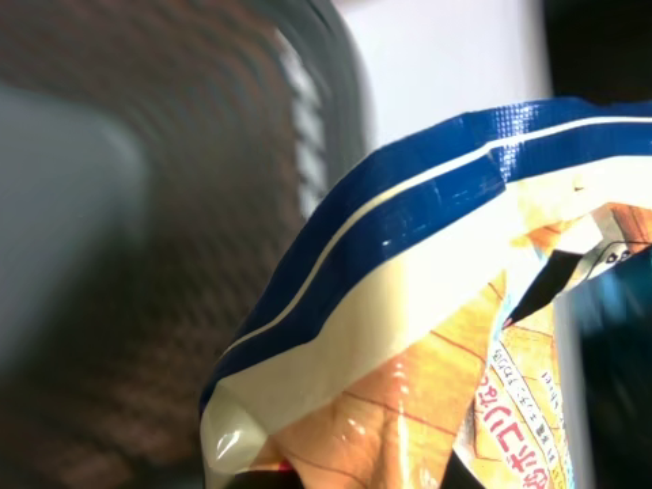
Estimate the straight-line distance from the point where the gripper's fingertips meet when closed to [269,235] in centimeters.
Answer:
27.2

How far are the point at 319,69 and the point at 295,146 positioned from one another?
5.9 cm

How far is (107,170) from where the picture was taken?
1.427 feet

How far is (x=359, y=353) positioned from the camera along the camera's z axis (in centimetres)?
6.8

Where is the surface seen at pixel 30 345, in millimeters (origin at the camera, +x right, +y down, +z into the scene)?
(-239, 82, 366)

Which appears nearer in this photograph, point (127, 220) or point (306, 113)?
point (306, 113)

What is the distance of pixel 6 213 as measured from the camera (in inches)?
14.33

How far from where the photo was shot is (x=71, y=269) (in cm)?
39.9

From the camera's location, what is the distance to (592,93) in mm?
531

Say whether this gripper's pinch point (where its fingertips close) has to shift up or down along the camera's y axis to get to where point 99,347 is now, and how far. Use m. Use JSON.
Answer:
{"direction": "down", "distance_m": 0.059}

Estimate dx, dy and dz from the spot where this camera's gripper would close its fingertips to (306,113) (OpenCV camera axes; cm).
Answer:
(-1.8, -13.4, 24.2)

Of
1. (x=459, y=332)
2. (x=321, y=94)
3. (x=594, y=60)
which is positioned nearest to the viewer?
(x=459, y=332)

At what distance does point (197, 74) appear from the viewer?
1.218ft

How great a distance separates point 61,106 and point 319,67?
0.807 ft

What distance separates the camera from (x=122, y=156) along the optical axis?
44.6 centimetres

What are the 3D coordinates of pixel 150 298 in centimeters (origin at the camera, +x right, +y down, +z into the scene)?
(-16.7, 5.1, 42.8)

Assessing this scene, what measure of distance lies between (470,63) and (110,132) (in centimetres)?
42.6

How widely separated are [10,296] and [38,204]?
0.080 metres

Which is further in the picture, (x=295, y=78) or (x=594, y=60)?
(x=594, y=60)

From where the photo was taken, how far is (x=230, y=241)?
38.3 centimetres

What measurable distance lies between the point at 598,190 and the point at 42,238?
421mm

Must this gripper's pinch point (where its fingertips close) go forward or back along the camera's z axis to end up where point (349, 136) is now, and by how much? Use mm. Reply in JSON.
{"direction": "forward", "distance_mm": 240}

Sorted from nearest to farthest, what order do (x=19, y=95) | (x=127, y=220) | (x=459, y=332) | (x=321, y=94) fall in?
(x=459, y=332) < (x=321, y=94) < (x=19, y=95) < (x=127, y=220)

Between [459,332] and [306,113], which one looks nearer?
[459,332]

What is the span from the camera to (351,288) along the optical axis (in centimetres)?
7.2

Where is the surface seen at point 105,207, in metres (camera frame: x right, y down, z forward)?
(-0.210, -0.036, 0.429)

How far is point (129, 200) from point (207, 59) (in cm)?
16.9
